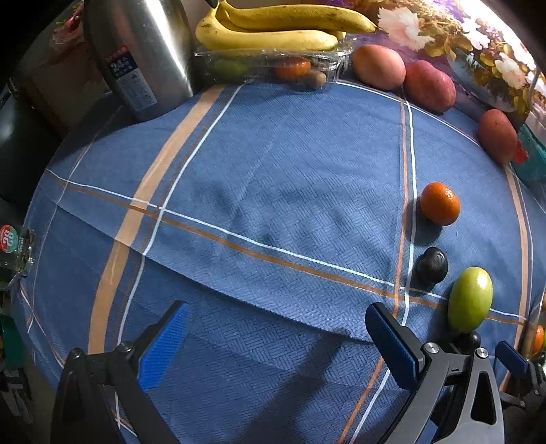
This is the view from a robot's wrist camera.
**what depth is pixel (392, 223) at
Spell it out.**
Fourteen centimetres

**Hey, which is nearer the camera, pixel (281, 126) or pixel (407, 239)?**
Pixel (407, 239)

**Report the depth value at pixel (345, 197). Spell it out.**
Fifteen centimetres

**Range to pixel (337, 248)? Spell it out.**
Fourteen centimetres

